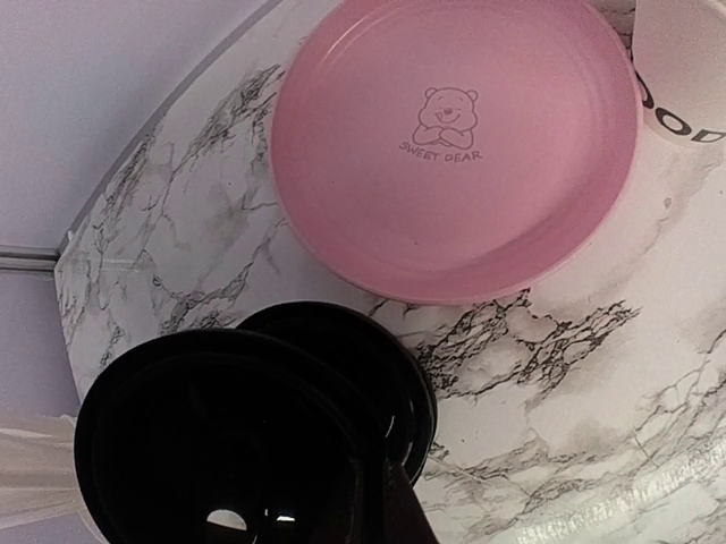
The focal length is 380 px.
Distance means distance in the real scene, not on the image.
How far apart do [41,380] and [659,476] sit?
0.642 m

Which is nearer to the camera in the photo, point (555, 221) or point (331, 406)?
point (331, 406)

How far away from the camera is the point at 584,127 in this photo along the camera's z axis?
0.159 metres

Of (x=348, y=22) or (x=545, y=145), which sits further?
(x=348, y=22)

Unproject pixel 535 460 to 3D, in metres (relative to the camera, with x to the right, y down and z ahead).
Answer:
(0.085, 0.093, 0.170)

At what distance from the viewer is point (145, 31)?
0.809ft

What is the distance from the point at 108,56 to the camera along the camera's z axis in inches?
9.74

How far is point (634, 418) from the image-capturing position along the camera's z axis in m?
0.150

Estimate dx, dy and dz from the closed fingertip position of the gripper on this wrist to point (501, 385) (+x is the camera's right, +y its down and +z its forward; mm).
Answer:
(65, 0, 87)

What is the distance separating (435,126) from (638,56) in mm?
112

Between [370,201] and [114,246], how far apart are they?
11.51 inches

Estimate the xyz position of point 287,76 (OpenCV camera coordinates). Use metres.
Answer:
(-0.050, -0.124, 0.208)

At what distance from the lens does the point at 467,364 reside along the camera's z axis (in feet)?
0.616

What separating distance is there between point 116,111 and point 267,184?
0.230 m

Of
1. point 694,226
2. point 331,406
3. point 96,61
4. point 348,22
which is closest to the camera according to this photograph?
point 331,406

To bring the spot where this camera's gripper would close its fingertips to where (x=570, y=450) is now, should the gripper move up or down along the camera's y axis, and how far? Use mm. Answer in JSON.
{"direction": "down", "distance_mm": 33}

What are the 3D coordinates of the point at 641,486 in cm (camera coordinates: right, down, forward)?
(14.1, 10.7, 14.4)

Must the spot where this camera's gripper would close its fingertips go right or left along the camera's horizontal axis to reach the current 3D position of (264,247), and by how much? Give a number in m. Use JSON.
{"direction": "left", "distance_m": 0.070}

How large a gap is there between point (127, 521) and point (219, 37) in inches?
14.47

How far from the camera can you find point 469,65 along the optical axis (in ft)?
0.605

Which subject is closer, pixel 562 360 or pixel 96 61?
pixel 562 360

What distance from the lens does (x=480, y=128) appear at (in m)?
0.183

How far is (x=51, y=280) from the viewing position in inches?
17.59

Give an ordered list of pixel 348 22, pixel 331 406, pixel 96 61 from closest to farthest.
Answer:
pixel 331 406
pixel 348 22
pixel 96 61

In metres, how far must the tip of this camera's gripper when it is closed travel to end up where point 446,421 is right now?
0.108

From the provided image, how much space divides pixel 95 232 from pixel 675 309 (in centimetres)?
50.8

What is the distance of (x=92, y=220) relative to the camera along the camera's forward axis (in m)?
0.360
